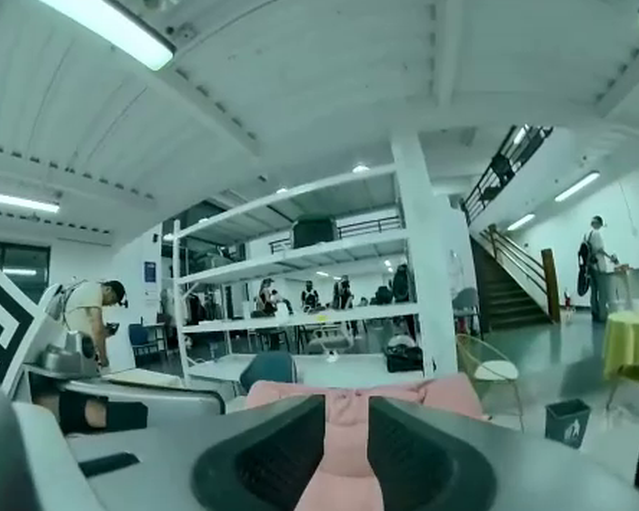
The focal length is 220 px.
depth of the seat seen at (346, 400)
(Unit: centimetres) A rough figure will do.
I'd say 50 centimetres.
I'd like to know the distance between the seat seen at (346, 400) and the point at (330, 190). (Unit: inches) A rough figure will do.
I get 52 inches.
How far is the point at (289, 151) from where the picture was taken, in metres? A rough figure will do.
Roughly 2.35 metres.
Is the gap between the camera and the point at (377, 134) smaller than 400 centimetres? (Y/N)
Y
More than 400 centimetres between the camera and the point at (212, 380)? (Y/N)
N
